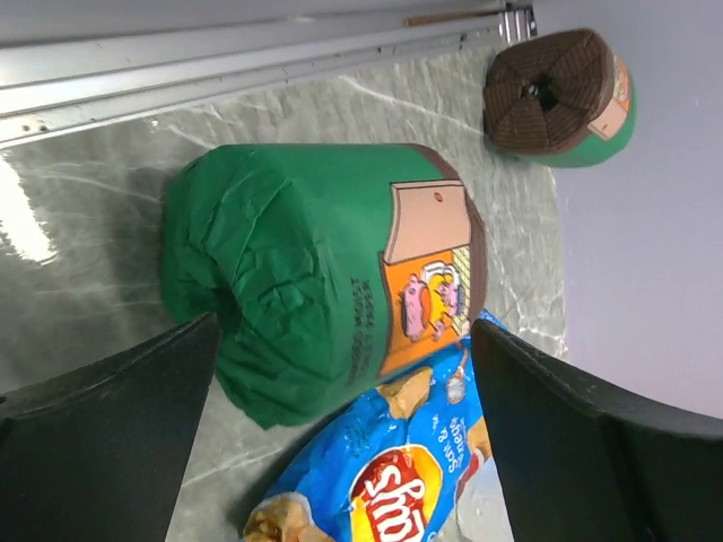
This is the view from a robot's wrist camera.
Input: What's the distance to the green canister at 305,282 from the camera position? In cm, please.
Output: Approximately 13.9 centimetres
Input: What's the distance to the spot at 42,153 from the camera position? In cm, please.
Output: Approximately 17.1 centimetres
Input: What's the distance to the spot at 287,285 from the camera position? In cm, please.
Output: Approximately 14.0 centimetres
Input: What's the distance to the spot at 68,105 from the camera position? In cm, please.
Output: Approximately 17.9 centimetres
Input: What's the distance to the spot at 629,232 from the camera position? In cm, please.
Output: Approximately 56.5 centimetres
